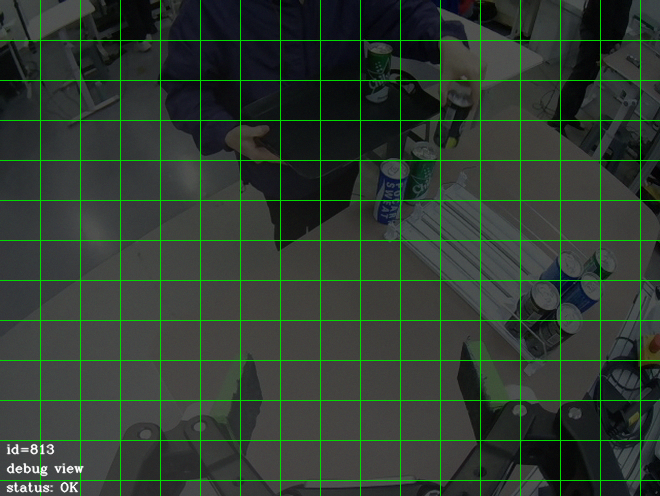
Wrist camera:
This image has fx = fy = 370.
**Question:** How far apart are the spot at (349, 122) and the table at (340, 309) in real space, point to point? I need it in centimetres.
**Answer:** Roughly 37.5 cm

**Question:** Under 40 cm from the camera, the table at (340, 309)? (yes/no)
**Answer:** No

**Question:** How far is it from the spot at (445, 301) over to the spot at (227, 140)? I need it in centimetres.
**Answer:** Roughly 52.1 cm

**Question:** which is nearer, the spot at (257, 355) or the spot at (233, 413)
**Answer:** The spot at (233, 413)

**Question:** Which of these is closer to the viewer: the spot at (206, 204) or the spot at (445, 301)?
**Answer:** The spot at (445, 301)

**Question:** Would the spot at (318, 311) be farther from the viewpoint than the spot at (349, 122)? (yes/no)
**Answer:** No

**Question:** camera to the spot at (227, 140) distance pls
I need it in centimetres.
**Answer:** Roughly 70.7 cm

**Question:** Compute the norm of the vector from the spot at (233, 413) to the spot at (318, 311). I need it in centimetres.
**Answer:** Roughly 52.4 cm

